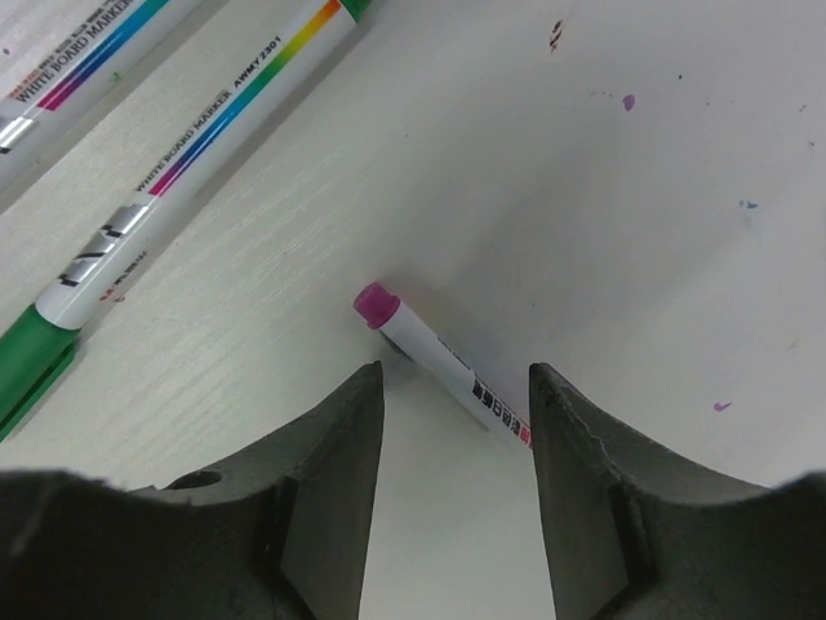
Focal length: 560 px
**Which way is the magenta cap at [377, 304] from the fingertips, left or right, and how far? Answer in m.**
0.019 m to the left

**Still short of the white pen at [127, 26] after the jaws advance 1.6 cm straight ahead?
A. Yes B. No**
A

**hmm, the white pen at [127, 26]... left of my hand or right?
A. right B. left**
B

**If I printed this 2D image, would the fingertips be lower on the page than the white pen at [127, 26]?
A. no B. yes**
B

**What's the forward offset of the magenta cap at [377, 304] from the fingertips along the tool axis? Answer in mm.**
8 mm

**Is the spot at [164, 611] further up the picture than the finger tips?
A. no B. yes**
A

